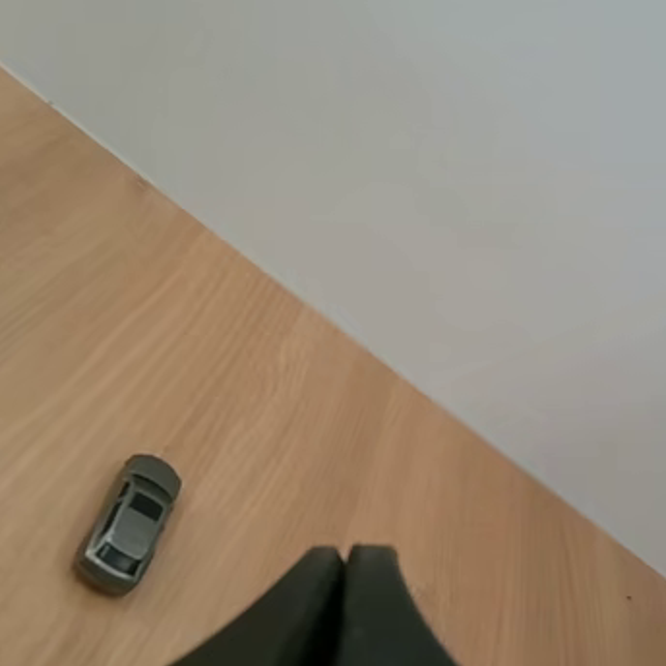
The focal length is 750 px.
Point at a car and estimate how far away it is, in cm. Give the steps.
Pixel: (117, 548)
Opposite edges: (101, 510), (157, 537)
Size in pixels = √((157 - 101)² + (537 - 510)²) = 62 px
Physical size ≈ 2.4 cm
Distance = focal length × physical size / size in pixels = 750 × 2.4 / 62 = 29.0 cm
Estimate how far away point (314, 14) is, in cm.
41.9
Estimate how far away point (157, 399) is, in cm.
37.8
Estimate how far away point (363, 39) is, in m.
0.423
